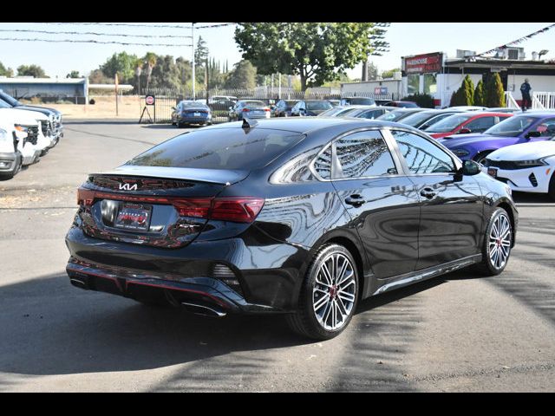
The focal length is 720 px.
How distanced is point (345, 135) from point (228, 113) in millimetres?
42956

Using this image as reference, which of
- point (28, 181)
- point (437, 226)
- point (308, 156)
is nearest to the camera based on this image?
point (308, 156)

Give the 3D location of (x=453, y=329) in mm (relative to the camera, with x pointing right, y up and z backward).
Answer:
(1379, -952, -5633)

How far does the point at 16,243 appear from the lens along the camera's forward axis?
29.4 feet

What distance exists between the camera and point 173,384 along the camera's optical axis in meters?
4.46

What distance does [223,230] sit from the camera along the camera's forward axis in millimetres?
4773

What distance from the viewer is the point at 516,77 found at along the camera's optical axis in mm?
49656

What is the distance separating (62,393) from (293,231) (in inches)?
72.0

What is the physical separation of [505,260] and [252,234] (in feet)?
12.3

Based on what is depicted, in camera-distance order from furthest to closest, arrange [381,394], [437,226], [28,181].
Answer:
[28,181] → [437,226] → [381,394]

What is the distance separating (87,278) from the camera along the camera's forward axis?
5.25 meters

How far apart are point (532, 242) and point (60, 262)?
583 cm

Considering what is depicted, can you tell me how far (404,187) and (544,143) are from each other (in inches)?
332

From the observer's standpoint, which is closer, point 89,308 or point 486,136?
point 89,308

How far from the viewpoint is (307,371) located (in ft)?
15.4

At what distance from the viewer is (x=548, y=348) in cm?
518

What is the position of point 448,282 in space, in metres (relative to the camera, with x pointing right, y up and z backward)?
(1.72, -0.74, -7.23)

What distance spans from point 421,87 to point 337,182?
47645 mm

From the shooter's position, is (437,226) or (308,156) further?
(437,226)

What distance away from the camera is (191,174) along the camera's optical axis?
5113mm

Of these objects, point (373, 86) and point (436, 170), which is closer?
point (436, 170)

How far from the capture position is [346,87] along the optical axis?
68.7 meters

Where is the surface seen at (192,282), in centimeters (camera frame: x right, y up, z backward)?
(-56, -49, -477)
